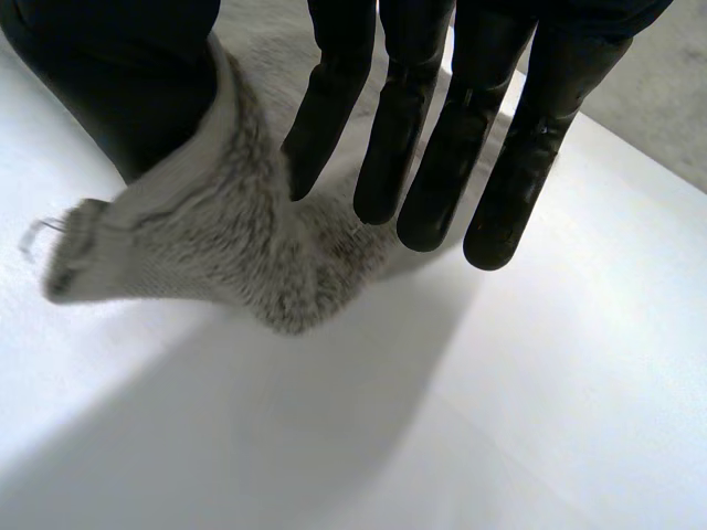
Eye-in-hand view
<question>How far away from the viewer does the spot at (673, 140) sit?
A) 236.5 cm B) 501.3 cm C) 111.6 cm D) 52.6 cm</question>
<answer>D) 52.6 cm</answer>
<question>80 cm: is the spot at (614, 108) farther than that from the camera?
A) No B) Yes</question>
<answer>A) No</answer>
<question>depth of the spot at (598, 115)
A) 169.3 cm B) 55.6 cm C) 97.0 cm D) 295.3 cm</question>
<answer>B) 55.6 cm</answer>
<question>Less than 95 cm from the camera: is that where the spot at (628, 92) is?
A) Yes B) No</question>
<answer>A) Yes</answer>
